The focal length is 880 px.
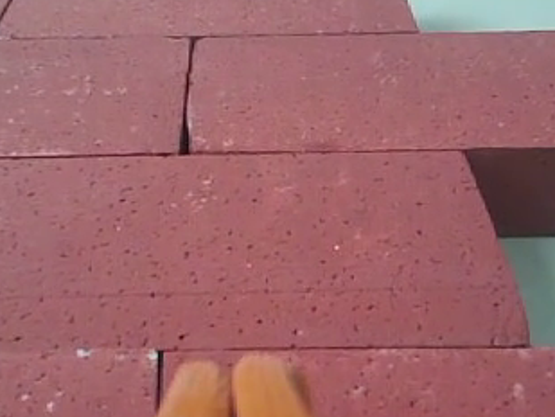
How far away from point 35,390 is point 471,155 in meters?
0.217

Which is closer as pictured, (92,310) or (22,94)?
(92,310)

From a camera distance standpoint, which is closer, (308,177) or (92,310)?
(92,310)

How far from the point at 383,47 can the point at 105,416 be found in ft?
0.907

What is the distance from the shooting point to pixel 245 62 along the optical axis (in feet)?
1.517

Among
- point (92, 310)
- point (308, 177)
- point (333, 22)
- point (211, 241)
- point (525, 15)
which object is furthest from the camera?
point (525, 15)

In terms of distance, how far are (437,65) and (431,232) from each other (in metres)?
0.141

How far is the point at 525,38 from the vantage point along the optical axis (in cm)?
48.3

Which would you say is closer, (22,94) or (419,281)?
(419,281)

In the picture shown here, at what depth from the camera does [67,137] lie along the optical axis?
0.401 meters

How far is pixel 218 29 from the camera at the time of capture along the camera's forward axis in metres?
0.495

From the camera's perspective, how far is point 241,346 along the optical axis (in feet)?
0.973

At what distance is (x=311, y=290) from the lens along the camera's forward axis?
0.320 meters

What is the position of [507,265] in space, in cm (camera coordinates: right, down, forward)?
(8.4, 2.1, 33.1)

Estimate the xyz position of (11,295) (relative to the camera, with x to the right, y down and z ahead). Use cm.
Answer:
(-9.5, 3.1, 31.5)

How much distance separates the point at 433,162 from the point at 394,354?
0.387ft

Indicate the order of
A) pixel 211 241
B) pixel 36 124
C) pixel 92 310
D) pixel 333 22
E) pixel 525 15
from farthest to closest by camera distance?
pixel 525 15, pixel 333 22, pixel 36 124, pixel 211 241, pixel 92 310

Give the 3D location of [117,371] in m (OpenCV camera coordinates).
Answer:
(-0.052, 0.052, 0.285)

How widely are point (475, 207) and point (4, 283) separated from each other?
18.5cm

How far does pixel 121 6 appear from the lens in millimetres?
519

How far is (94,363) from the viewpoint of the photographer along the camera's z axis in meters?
0.287

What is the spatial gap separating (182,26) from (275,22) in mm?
53

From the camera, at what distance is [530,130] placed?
408mm
